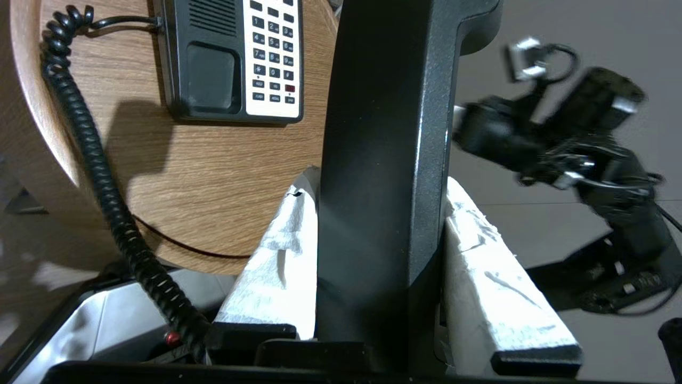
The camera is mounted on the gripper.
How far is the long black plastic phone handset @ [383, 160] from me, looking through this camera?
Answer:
0.086 meters.
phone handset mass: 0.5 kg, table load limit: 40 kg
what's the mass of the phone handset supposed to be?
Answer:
0.5 kg
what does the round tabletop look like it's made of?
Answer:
it looks like wood or a wood-grain laminate.
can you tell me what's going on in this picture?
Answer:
a gripper with white-covered fingers is holding a black phone handset near a wood-look table with the phone base on it, and a dark robot arm is blurry in the background.
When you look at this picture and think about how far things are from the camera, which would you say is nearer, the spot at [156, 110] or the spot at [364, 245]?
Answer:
The spot at [364, 245].
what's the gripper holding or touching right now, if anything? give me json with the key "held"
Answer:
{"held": "black phone handset"}
